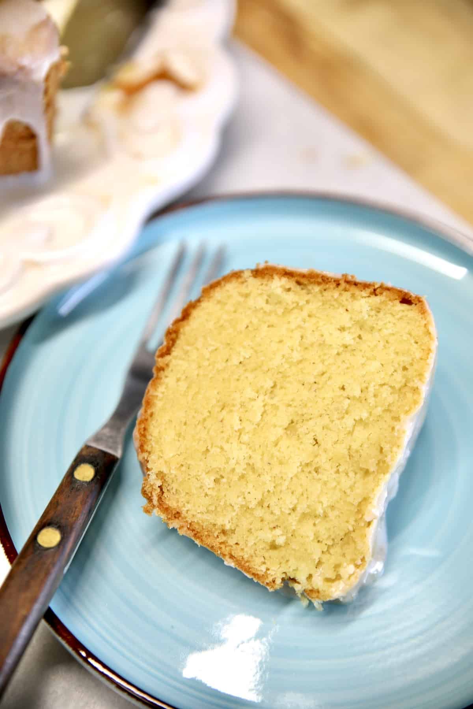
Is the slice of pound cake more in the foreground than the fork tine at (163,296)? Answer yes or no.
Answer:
Yes
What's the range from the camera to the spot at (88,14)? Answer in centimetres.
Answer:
Looks like 37.3 cm.
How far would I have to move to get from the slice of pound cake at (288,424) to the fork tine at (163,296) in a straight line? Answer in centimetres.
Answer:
About 7.7 cm, straight-line.
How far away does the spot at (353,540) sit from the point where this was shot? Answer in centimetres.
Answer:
About 24.6 cm from the camera.
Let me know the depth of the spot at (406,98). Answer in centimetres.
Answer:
The depth is 41.5 cm.
